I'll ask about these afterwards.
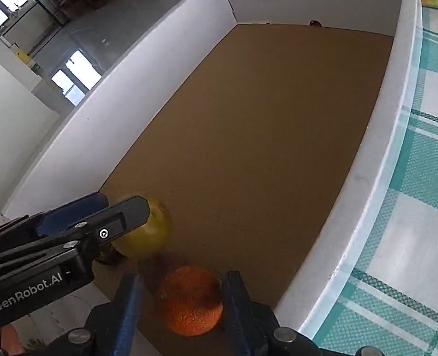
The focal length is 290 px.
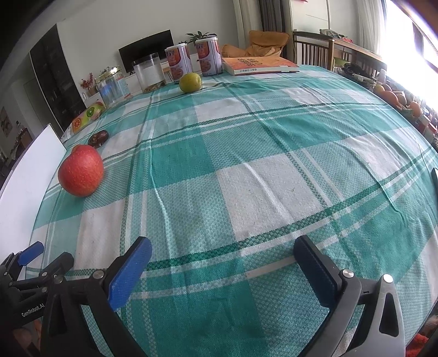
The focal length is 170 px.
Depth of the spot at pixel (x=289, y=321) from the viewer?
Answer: 76 mm.
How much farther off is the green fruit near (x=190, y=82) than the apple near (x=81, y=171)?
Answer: 158 mm.
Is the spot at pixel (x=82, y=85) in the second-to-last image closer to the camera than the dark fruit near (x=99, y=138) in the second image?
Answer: No.
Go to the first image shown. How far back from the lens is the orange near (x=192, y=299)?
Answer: 109 mm.
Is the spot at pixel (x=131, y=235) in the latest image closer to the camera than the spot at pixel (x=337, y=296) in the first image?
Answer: Yes.
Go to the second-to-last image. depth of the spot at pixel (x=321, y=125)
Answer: 273 mm.
